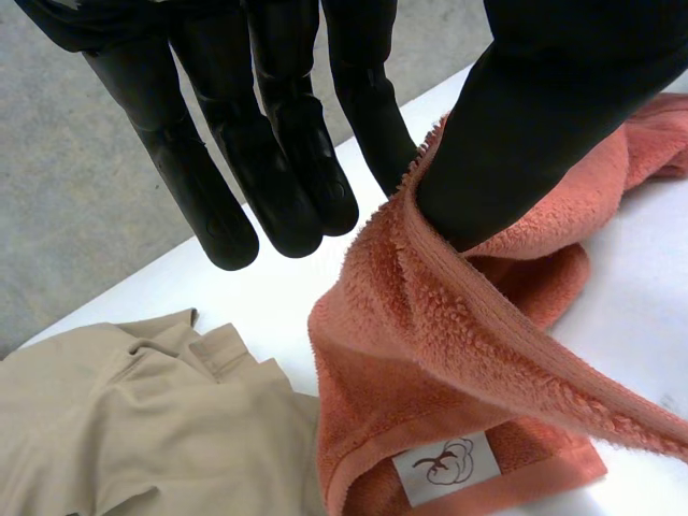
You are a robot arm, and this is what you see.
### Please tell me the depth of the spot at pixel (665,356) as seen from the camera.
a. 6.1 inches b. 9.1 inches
b

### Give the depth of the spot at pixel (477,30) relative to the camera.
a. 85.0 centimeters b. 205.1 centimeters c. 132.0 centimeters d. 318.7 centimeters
a

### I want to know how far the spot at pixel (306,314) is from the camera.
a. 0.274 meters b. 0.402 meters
b

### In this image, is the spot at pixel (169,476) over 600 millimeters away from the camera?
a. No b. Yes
a

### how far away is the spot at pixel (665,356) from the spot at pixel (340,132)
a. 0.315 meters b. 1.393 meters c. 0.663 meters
c

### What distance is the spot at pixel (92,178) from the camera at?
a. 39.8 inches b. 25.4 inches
b

